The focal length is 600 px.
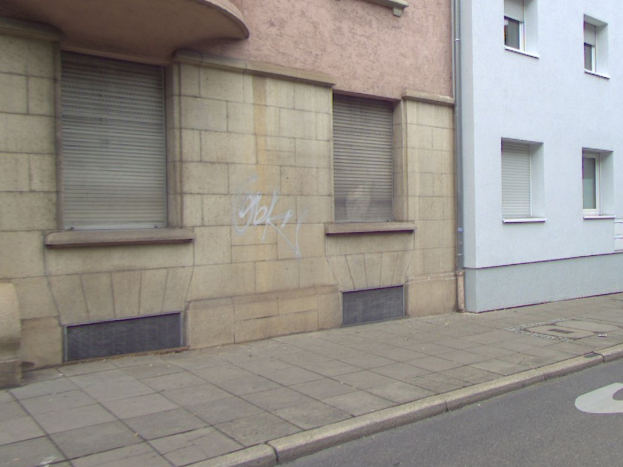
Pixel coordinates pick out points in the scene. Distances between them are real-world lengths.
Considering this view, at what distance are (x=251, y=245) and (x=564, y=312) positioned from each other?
5502mm

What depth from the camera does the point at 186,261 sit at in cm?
708

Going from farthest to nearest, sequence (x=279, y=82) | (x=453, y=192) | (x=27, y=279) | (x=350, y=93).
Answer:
(x=453, y=192) > (x=350, y=93) > (x=279, y=82) > (x=27, y=279)

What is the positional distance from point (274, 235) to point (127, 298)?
6.66 ft

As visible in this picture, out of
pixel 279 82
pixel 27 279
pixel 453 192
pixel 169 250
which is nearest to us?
pixel 27 279

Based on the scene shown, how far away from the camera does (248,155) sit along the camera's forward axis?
300 inches

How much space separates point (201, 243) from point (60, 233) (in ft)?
5.20

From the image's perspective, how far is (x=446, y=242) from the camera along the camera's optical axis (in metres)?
9.90

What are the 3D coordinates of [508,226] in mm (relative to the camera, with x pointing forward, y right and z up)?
(10262, 3451, 113)

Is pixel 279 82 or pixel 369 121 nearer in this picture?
pixel 279 82

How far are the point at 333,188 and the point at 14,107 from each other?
13.3 ft

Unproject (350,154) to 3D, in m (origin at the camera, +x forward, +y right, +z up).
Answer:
(8.93, 0.59, 1.14)

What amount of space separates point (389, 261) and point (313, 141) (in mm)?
2183

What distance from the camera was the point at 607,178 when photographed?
12.8 m

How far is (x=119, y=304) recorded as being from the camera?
21.8 ft

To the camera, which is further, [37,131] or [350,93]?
[350,93]

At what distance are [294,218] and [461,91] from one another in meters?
3.87

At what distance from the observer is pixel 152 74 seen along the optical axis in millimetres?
7101

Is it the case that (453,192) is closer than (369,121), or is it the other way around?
(369,121)

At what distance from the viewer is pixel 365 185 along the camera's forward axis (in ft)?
30.0

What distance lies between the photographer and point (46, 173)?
20.3 feet

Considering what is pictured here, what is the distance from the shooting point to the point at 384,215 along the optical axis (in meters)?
9.36

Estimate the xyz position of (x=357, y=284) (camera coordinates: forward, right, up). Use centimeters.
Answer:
(871, 68, -72)
